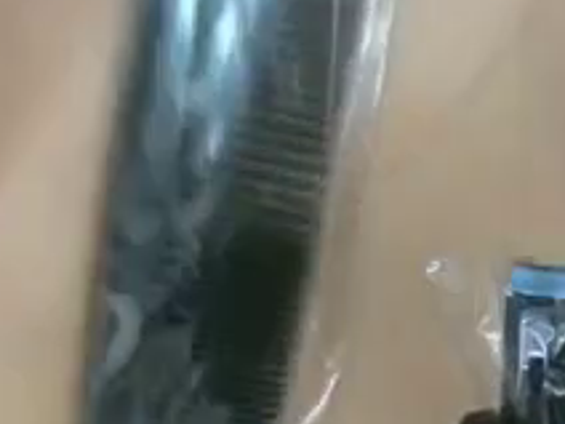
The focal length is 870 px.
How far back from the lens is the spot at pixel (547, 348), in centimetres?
roughly 9.5 cm
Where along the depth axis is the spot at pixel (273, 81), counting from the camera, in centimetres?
roughly 12.3 cm
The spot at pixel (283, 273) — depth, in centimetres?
roughly 12.6 cm
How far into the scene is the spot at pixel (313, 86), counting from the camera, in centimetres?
roughly 12.2 cm
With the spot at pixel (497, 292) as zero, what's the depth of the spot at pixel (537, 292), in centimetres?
roughly -2.3 cm
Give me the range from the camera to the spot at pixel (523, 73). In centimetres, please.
roughly 11.8 cm
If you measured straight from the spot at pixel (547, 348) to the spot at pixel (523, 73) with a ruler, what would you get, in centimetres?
roughly 4.2 cm
